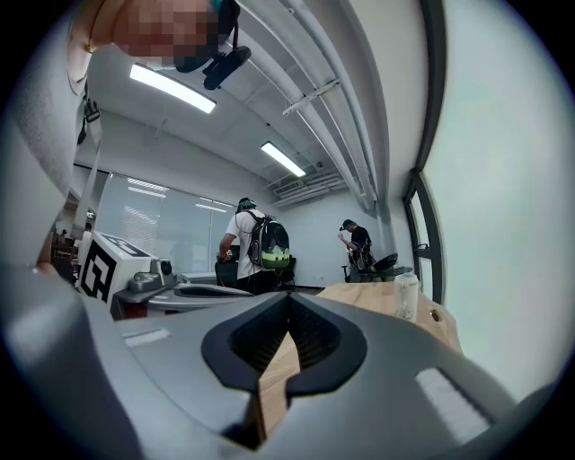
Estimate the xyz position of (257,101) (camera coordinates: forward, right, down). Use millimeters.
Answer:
(1649, -528, -1938)

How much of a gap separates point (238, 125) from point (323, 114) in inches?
61.85

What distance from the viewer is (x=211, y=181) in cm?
280.9

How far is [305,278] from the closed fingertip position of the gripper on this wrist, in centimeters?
401.5

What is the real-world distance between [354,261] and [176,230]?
10.618ft

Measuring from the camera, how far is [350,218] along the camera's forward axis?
10.932 feet

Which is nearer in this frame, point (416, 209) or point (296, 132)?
point (416, 209)

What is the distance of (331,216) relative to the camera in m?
3.627

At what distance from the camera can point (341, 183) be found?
10.620 ft

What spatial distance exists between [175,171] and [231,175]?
1358mm

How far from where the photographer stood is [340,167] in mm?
1504

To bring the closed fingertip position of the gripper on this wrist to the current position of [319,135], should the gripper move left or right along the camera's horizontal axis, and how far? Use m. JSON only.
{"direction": "right", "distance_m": 0.246}

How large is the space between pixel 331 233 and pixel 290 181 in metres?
1.875

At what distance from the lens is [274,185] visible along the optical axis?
425.1cm

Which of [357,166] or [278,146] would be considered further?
[278,146]

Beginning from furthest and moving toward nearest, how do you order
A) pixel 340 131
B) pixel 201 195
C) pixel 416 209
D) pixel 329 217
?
pixel 329 217
pixel 201 195
pixel 416 209
pixel 340 131

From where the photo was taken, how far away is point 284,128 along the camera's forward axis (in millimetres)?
2206

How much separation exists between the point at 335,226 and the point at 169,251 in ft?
12.417

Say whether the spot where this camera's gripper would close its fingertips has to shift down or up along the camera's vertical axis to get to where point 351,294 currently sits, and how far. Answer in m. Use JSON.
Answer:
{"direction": "down", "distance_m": 0.417}

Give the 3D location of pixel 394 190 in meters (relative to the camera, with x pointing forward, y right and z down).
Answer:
(1.582, 1.427, -0.487)

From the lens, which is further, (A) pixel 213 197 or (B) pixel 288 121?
(A) pixel 213 197

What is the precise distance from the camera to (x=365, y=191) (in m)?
2.126

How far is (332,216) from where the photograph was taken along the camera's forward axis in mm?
3617

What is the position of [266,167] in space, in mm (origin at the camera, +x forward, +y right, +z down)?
(3480, -674, -1588)

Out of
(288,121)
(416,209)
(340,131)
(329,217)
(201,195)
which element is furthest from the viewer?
(329,217)

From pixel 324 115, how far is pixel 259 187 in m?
2.717

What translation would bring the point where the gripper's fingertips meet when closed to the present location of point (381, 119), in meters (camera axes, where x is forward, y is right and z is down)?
(0.608, 0.649, -0.811)
